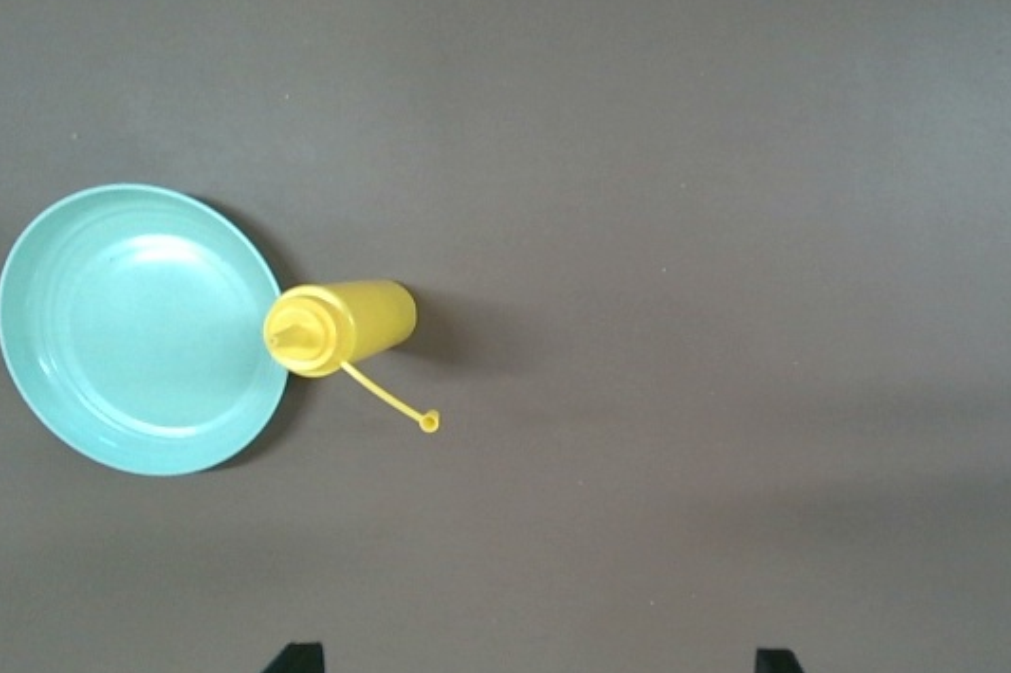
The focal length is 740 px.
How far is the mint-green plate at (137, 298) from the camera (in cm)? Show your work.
Actual span: about 20.0 cm
Opposite edges: (130, 184), (150, 475)
Span in pixels = sqrt((150 - 130)^2 + (475 - 184)^2) = 292 px
Distance = focal length * actual span / span in pixels = 740 * 20.0 / 292 = 50.7 cm
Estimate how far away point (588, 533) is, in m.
0.547
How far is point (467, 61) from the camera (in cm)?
48.3
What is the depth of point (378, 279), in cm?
50.9
